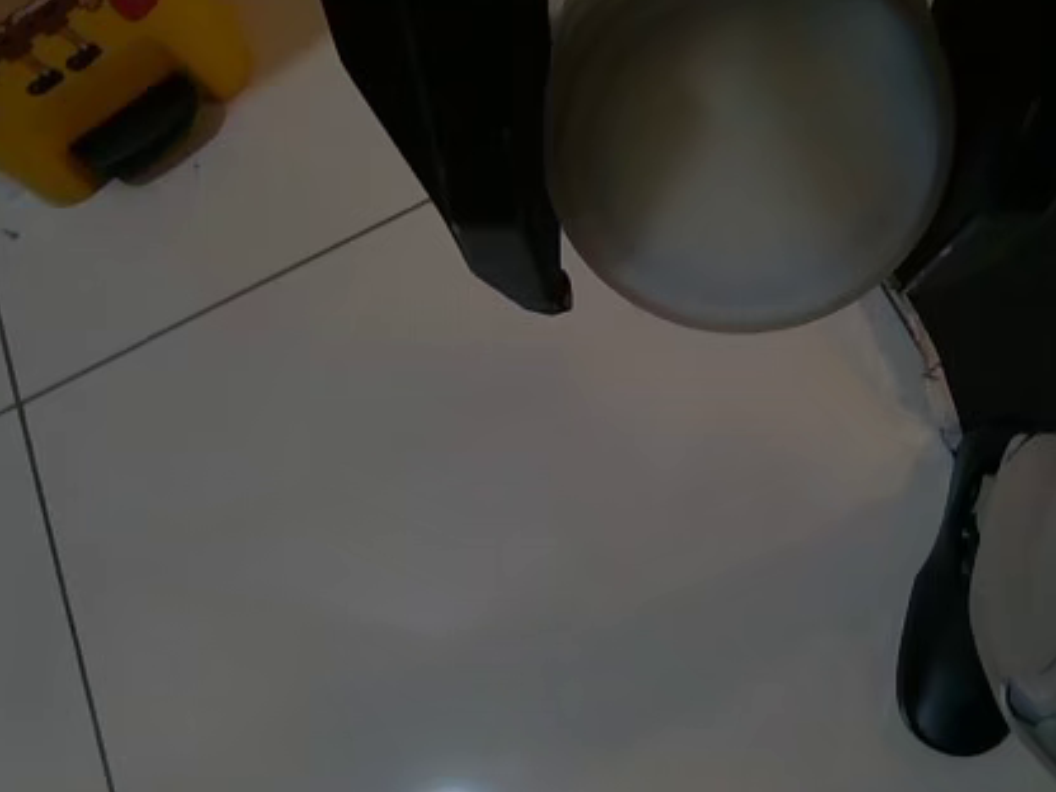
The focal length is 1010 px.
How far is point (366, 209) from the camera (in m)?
0.665
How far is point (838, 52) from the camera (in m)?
0.080
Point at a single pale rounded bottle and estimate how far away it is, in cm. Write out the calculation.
Location: (747, 120)
Edges: (552, 70), (946, 62)
Apparent size = √((946 − 552)² + (70 − 62)²) = 394 px
True size ≈ 3.2 cm
Depth = focal length × true size / apparent size = 1010 × 3.2 / 394 = 8.2 cm
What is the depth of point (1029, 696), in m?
0.284
